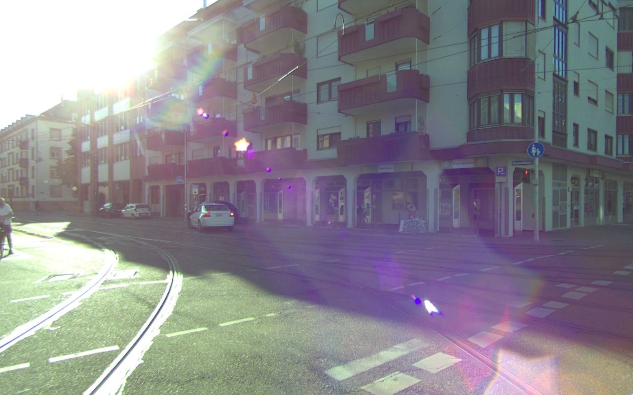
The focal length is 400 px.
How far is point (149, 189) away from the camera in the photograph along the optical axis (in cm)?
4074

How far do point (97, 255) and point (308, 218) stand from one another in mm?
14657

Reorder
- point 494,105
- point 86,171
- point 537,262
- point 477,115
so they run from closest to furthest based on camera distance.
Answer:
1. point 537,262
2. point 494,105
3. point 477,115
4. point 86,171

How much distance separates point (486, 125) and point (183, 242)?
1328cm

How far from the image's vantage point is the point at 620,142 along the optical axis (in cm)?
2997

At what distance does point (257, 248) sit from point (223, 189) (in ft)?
85.0

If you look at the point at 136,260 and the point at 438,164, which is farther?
the point at 438,164

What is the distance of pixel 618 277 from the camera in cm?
806

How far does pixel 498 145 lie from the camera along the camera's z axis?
16.5 m

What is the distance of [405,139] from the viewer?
19105 mm

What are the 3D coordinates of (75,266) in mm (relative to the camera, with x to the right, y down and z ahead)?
(-5940, 1635, 9815)

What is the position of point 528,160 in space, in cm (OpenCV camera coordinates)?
(834, -140, 1616)

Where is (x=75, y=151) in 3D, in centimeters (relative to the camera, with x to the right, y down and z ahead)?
(-3271, -596, 5437)

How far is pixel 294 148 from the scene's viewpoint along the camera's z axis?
2448 centimetres

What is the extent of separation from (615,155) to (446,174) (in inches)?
520

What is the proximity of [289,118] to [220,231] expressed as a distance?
7759mm

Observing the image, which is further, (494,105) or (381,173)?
(381,173)

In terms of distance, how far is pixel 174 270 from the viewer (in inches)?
361

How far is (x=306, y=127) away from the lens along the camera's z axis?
83.2 ft

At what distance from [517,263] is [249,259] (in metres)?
6.64

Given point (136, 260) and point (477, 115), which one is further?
point (477, 115)

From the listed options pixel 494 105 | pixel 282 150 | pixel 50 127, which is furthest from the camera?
pixel 50 127

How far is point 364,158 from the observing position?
821 inches
